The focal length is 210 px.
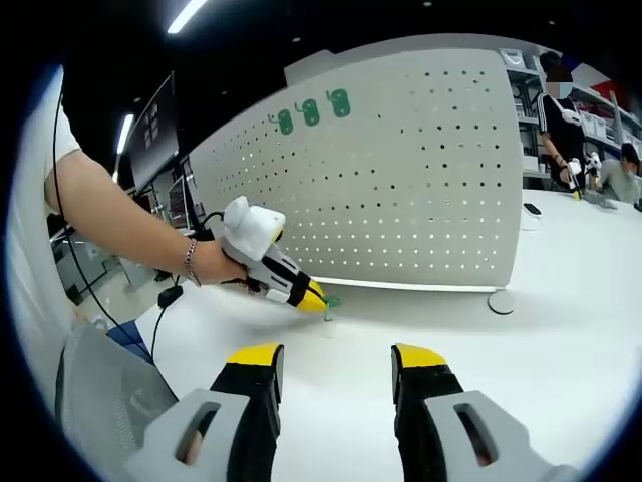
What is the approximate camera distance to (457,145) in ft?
0.71

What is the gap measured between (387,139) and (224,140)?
351 millimetres

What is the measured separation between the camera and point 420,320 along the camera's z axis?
0.28m

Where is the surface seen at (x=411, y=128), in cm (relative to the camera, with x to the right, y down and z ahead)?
(10.4, -15.7, 23.5)

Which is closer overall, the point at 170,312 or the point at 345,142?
the point at 345,142

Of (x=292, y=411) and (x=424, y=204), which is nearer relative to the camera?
(x=292, y=411)

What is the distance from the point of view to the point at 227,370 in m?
0.07

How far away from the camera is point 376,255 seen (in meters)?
0.35

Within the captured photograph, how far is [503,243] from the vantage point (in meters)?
0.24

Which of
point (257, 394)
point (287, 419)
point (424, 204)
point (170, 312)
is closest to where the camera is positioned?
point (257, 394)

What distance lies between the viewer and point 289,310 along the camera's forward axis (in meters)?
0.37

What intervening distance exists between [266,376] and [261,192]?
38.8cm

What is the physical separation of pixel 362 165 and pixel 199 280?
0.950ft

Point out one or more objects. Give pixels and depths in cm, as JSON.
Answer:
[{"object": "panel", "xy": [421, 171], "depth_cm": 25.8}, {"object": "hook", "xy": [331, 299], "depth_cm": 32.1}]

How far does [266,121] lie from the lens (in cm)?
31.9

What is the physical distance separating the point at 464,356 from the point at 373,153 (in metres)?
0.30

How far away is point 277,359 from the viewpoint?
86 millimetres

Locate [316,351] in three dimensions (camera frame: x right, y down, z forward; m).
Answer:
(-0.024, 0.148, 0.273)
